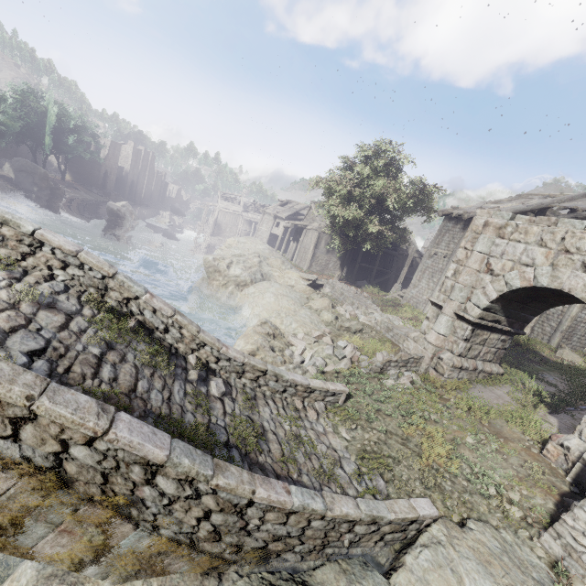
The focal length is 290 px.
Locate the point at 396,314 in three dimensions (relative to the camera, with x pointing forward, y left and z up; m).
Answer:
(19.33, -6.80, -1.42)

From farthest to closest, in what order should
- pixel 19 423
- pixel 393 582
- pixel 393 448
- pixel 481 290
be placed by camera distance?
pixel 481 290 > pixel 393 448 > pixel 393 582 > pixel 19 423

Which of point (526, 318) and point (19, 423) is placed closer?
point (19, 423)

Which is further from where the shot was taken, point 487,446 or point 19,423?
point 487,446

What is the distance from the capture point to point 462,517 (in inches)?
246

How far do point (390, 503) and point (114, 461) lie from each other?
192 inches

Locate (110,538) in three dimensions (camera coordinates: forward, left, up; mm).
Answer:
(3555, 2216, -2983)

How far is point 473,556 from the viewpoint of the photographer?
516 centimetres

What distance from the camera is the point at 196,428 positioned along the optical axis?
513 cm

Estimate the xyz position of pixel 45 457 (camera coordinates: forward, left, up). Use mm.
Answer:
(3016, 2549, -1692)

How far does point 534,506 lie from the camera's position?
619 cm

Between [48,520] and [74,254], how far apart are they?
4.36 m

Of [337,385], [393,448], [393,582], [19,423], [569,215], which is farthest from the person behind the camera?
[569,215]

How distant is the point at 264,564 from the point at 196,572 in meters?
1.10

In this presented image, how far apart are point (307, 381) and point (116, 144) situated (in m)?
71.1

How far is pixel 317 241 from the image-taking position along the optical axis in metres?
34.2

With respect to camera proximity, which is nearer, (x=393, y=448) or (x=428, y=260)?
(x=393, y=448)

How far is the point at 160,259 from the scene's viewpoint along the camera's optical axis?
2958 cm

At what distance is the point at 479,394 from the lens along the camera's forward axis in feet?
33.6

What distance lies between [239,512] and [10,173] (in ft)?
158

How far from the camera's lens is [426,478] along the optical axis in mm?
6668

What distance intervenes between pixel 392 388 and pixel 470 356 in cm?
349

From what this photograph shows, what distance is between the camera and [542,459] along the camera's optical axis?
298 inches
